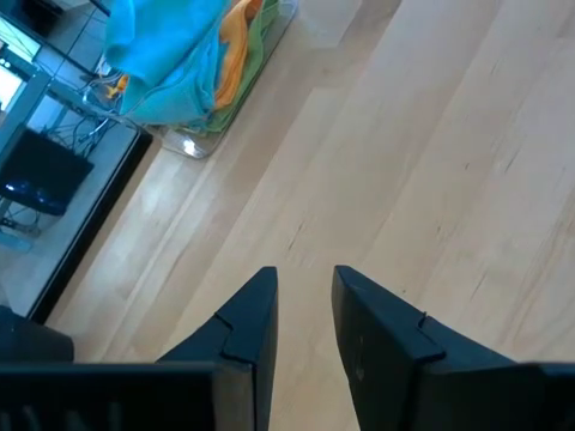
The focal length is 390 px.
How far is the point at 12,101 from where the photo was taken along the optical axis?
8.715 feet

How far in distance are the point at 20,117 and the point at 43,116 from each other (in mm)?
295

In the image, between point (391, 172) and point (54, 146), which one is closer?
point (391, 172)

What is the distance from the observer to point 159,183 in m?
0.486

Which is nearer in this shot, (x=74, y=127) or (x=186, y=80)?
(x=186, y=80)

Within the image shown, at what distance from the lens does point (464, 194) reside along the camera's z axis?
0.866 feet

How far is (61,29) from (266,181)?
13.498 ft

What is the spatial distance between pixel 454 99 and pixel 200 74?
25.3 cm

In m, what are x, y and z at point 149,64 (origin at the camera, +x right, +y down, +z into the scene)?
(-0.150, -0.164, 0.411)

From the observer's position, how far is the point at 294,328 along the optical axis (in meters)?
0.293

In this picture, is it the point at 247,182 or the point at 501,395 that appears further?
the point at 247,182

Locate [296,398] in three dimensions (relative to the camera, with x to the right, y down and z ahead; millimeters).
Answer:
(6, 128, 270)

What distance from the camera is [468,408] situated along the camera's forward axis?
0.148 feet

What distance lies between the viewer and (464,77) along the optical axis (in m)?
0.301

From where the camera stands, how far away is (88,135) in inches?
117.71

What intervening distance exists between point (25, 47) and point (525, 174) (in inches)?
152.76

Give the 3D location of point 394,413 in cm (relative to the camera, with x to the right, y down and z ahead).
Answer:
(1.7, 3.3, 6.4)

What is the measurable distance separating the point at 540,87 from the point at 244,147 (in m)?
0.262

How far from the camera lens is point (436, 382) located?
0.051 meters

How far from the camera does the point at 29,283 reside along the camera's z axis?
2700mm

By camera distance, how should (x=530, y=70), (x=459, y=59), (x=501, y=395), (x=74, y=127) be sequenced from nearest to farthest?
1. (x=501, y=395)
2. (x=530, y=70)
3. (x=459, y=59)
4. (x=74, y=127)

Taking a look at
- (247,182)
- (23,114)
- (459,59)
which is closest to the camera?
(459,59)

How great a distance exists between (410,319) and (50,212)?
3.227m
